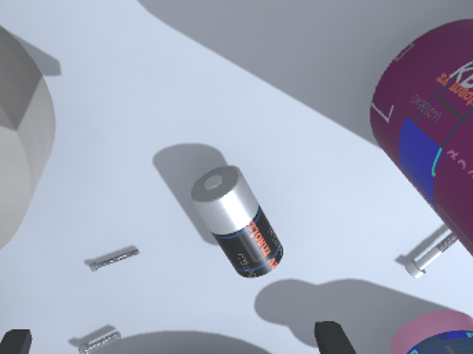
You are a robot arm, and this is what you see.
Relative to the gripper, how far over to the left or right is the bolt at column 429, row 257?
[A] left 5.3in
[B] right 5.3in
[B]

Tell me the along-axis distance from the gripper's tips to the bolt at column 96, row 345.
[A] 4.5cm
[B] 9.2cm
[B]

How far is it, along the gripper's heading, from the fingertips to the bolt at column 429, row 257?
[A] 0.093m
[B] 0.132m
[A]

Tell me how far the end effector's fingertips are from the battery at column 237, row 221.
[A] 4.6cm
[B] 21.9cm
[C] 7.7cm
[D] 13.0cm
[C]

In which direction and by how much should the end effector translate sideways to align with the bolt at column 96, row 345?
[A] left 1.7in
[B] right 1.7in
[A]

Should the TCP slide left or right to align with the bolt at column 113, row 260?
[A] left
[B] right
[A]

